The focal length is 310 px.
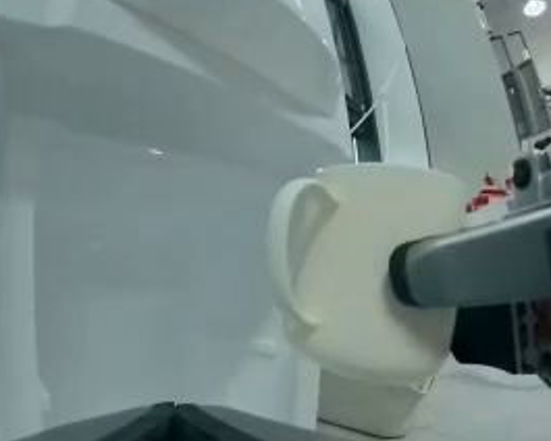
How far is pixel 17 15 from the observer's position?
0.08 m

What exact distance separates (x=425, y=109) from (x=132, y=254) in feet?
5.82

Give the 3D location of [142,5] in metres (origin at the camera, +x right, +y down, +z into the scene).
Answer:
(-0.054, -0.102, 0.122)

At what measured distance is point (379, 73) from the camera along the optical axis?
5.941ft

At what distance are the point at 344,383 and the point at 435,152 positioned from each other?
1410mm

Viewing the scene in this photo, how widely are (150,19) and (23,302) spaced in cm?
14.9

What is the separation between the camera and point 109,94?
138mm

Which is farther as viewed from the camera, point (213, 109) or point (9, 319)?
point (213, 109)

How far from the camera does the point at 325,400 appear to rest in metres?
0.58

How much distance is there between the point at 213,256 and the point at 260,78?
0.20 meters

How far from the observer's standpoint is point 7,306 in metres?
0.10

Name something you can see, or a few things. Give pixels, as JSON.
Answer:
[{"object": "cup", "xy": [369, 273]}]

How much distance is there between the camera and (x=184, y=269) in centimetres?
32.1

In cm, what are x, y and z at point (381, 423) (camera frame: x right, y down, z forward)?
(21.8, 36.6, 54.0)

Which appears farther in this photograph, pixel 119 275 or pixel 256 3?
pixel 119 275

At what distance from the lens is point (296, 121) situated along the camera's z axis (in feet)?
0.74

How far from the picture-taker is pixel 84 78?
12.2cm

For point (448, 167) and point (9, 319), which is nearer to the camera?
point (9, 319)
